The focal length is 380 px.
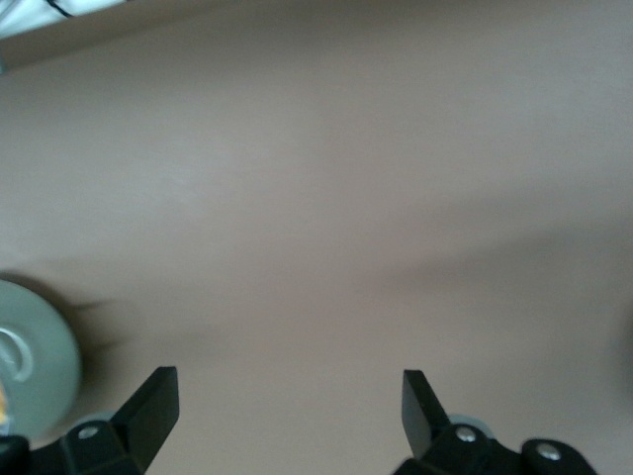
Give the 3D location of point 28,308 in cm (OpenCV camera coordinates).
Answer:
(-38.9, 9.3, 50.7)

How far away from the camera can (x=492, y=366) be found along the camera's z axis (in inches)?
20.60

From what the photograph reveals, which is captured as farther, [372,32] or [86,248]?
[86,248]

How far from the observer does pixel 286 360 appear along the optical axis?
1.786 ft

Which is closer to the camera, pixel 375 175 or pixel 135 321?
pixel 375 175

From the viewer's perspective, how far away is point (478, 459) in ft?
0.313

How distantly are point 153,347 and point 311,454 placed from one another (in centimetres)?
28.2

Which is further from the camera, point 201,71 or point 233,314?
point 233,314

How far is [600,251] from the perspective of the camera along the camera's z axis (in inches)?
19.15

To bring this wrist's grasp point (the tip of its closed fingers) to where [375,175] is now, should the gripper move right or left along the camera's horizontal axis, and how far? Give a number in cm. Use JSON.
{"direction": "right", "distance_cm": 8.3}

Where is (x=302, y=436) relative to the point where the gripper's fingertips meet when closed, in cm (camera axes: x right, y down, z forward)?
(-1.4, 23.3, 40.0)

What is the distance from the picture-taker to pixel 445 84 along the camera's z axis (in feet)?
1.528

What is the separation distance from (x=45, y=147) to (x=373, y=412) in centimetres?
58.7

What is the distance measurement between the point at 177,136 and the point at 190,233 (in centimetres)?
12.9

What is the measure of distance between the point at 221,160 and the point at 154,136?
9.5 cm

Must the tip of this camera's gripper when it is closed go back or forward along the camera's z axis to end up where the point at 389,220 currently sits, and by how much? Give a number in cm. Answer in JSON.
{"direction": "forward", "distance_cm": 33.5}

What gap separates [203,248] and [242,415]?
0.255m

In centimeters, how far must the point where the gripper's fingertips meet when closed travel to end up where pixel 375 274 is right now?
35.9

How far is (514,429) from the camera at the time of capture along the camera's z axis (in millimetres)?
537

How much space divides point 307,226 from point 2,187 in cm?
43.3

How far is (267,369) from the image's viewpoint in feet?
1.801

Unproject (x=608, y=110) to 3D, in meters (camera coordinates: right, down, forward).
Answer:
(0.349, -0.155, 0.457)

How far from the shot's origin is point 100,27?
0.485 metres

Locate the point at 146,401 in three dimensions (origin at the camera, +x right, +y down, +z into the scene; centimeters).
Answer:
(-5.5, 5.2, 12.2)

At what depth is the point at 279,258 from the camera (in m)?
0.519
